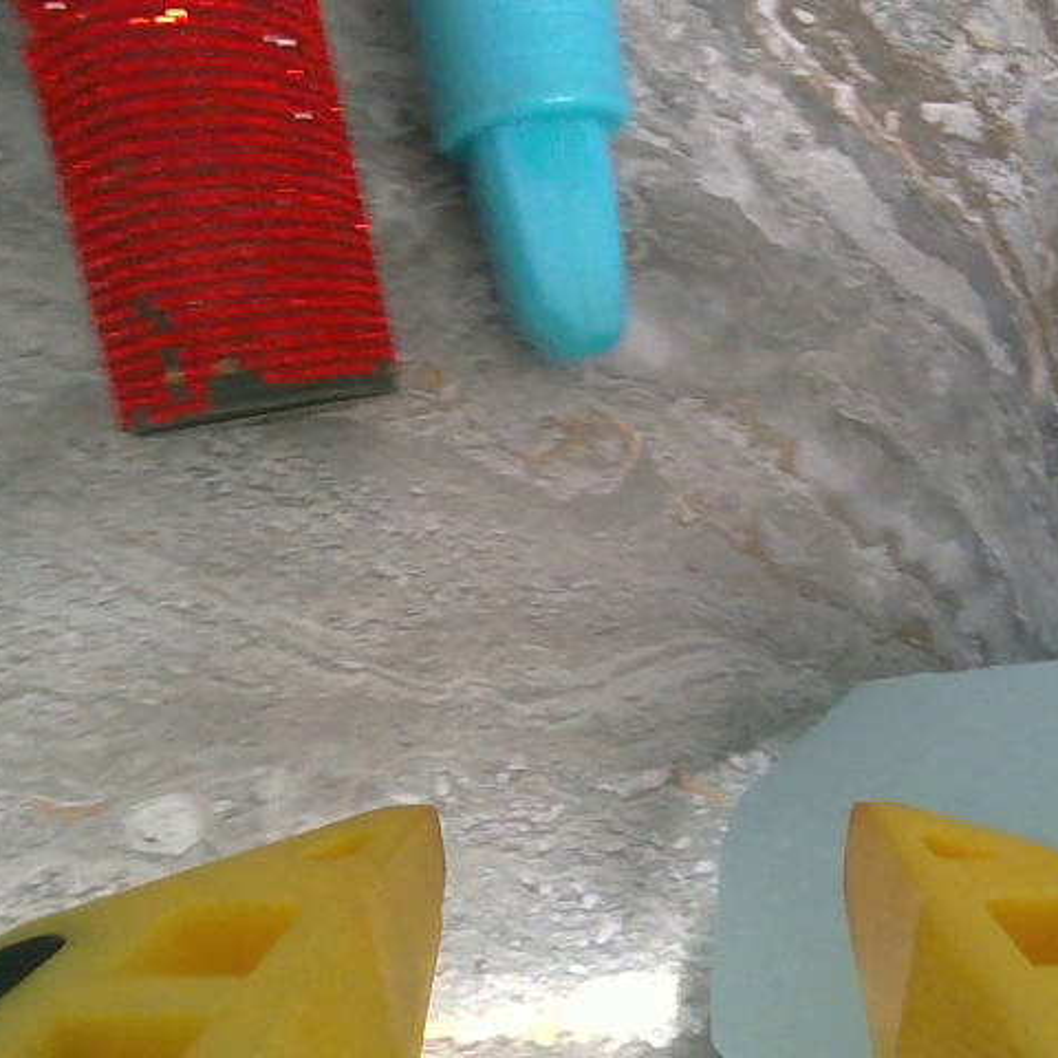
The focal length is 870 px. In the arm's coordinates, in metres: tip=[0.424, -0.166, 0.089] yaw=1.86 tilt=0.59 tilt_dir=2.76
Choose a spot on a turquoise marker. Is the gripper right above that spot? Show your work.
Turquoise marker: pixel (543, 177)
Where the gripper would land: (495, 723)
Error right in the picture ≈ 0.001 m
Error up in the picture ≈ 0.090 m
Picture right, in the arm's axes = (cos(yaw), sin(yaw)) = (cos(1.86), sin(1.86)) = (-0.285, 0.958)
Picture up, in the arm's axes = (-sin(yaw), cos(yaw)) = (-0.958, -0.285)
Move = error right × picture right + error up × picture up = 0.001 × (-0.285, 0.958) + 0.090 × (-0.958, -0.285) = (-0.087, -0.025) m
Goal = tip + move = (0.424, -0.166) + (-0.087, -0.025) = (0.337, -0.191) m
Distance to move = √((-0.087)² + (-0.025)²) = 0.091 m
Lined up (within 0.02 m)? 0.091 ≥ 0.02, so no
